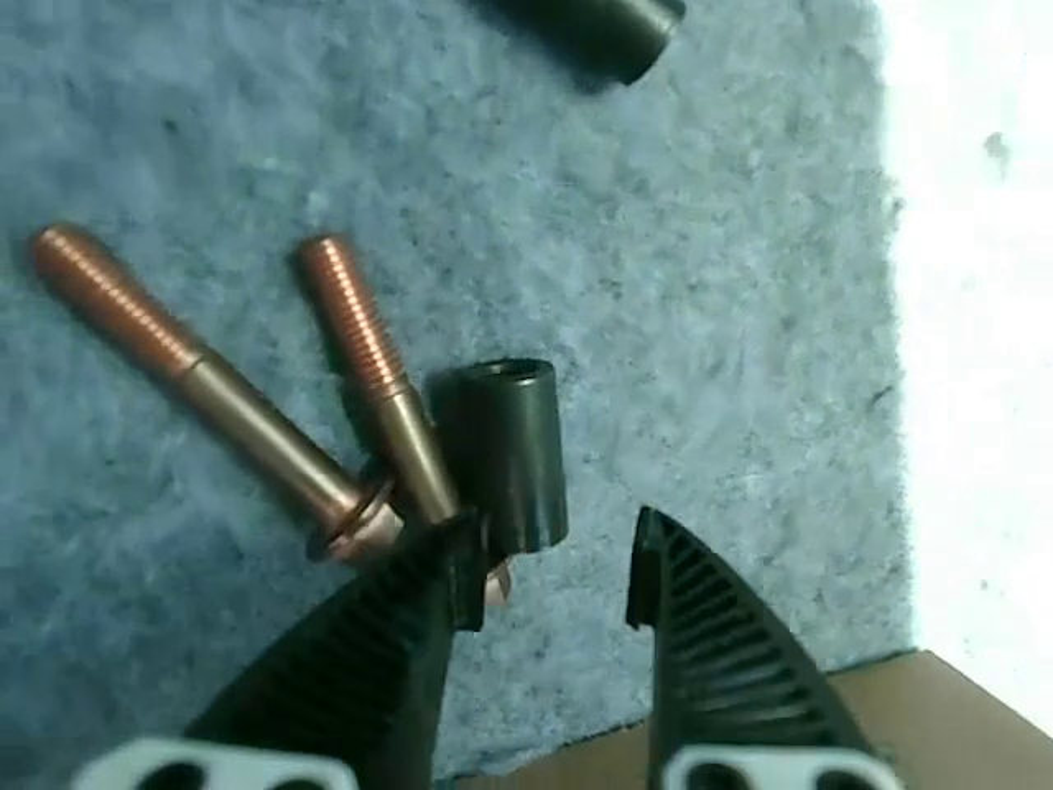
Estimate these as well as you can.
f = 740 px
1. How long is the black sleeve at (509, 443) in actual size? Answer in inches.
Best guess, 1.4 inches.
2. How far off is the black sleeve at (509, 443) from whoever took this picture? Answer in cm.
I'd estimate 13.3 centimetres.
